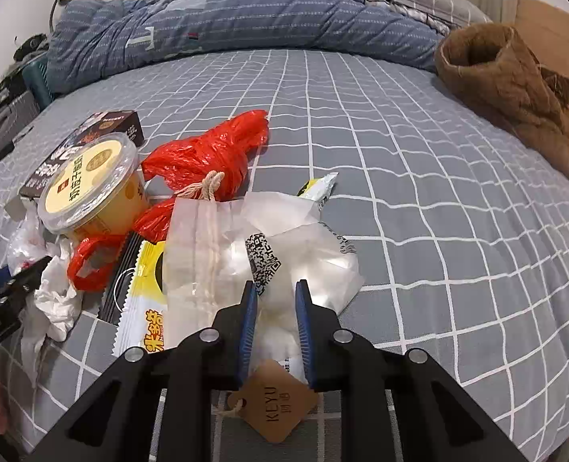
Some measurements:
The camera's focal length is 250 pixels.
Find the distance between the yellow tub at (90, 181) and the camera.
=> Roughly 0.113 metres.
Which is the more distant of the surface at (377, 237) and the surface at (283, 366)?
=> The surface at (377, 237) is the farther one.
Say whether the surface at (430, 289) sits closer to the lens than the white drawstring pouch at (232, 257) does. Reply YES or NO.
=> NO
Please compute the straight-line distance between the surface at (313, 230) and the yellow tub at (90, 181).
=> About 0.134 metres apart.
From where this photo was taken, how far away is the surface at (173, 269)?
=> It's roughly 0.107 metres from the lens.
